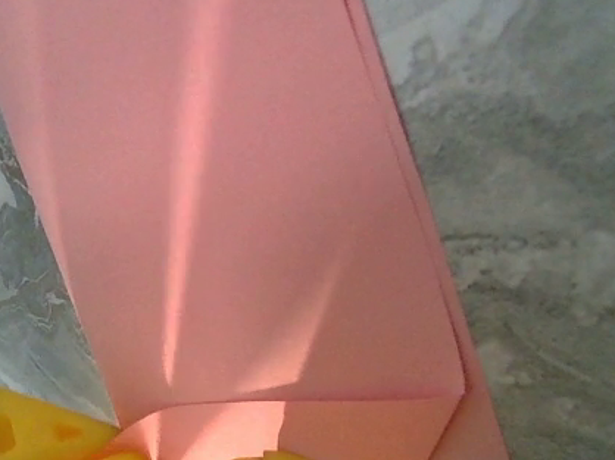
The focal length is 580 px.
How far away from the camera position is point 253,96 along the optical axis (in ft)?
0.246

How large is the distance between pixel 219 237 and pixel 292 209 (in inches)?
0.66

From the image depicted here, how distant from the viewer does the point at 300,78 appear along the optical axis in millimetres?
69

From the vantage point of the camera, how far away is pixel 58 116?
11.5cm

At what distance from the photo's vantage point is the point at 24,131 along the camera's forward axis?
5.04 inches

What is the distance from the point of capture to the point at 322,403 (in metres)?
0.079

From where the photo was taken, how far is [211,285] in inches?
3.60

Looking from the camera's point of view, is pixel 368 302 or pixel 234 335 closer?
pixel 368 302

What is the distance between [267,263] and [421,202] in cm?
2.7

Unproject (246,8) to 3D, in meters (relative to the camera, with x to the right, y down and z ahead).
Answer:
(-0.008, -0.027, 0.072)

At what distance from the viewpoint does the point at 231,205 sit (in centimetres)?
8.3

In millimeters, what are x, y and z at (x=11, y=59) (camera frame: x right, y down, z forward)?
(-66, -38, 124)

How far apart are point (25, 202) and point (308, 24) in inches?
4.04

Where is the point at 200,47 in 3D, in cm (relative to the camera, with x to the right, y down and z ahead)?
(-1.5, -2.5, 8.0)

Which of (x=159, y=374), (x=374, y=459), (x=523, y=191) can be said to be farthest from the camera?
(x=159, y=374)

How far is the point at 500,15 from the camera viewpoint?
0.053 metres

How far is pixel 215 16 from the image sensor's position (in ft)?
0.251

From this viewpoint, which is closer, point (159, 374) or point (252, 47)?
point (252, 47)

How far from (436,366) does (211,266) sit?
4.0 centimetres

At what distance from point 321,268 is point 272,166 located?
0.58 inches

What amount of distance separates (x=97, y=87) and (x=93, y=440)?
7.0cm

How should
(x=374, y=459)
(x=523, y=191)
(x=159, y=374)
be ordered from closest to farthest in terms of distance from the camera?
(x=523, y=191), (x=374, y=459), (x=159, y=374)
